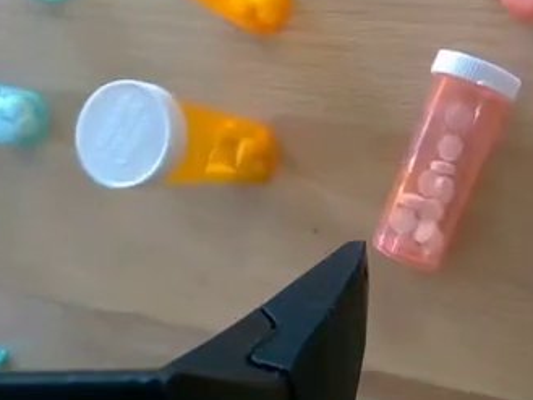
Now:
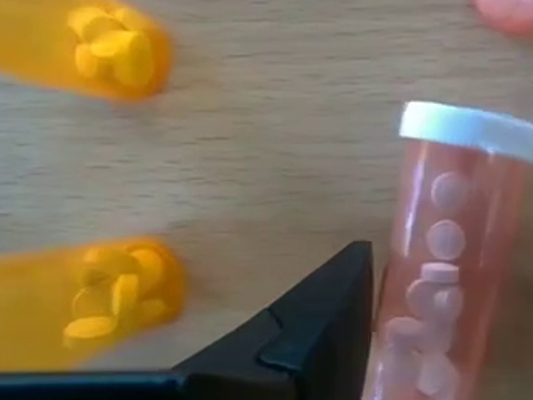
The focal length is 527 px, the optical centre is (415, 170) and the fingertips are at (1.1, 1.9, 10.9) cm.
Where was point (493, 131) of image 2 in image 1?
[489, 75]
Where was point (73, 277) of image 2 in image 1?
[212, 140]
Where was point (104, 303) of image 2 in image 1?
[231, 156]
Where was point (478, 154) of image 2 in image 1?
[477, 89]
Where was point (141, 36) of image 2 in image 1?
out of view
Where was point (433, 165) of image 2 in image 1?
[446, 94]
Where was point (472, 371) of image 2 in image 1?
[447, 236]
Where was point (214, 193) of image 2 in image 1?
[306, 99]
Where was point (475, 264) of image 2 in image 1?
[465, 166]
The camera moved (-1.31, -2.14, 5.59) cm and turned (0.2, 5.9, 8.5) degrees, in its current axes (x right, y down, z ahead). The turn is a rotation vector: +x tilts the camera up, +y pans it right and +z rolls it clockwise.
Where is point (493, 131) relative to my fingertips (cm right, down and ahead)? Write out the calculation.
In image 1: (489, 75)
Lens distortion: small
Corrected for the turn = (489, 75) rotated by (-0.2, -5.9, -8.5) degrees = (420, 72)
Shift in x = 420 - 493 = -73 px
Pixels from centre = 420 - 415 = 5 px
Depth = (focal length * move right - pixels from centre * move ahead) / shift = (527 * (-1.31) - 5 * 5.59) / (-73) = (-690.37 - 27.95) / (-73) = -718.32 / (-73) = 9.8 cm
Right of the camera = (x - centre x) * depth / focal length = (493 - 415) * 9.8 / 527 = 1.5 cm
Down from the camera = (y - centre y) * depth / focal length = (131 - 170) * 9.8 / 527 = -0.7 cm
Offset = (right, down, depth) - fingertips = (1.5, -0.7, 9.8) - (1.1, 1.9, 10.9) = (0.4, -2.6, -1.1) cm
Is that point where the fingertips would close? no
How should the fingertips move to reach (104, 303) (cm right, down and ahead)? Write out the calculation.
In image 1: (231, 156)
Lens distortion: small
Corrected for the turn = (231, 156) rotated by (-0.2, -5.9, -8.5) degrees = (168, 190)
Shift in y = 190 - 303 = -113 px
Pixels from centre = 190 - 170 = 20 px
Depth = (focal length * move down - pixels from centre * move ahead) / shift = (527 * (-2.14) - 20 * 5.59) / (-113) = (-1127.78 - 111.8) / (-113) = -1239.58 / (-113) = 11.0 cm
Right of the camera = (x - centre x) * depth / focal length = (104 - 415) * 11.0 / 527 = -6.5 cm
Down from the camera = (y - centre y) * depth / focal length = (303 - 170) * 11.0 / 527 = 2.8 cm
Offset = (right, down, depth) - fingertips = (-6.5, 2.8, 11.0) - (1.1, 1.9, 10.9) = (-7.6, 0.9, 0.1) cm
Is that point where the fingertips would close? no
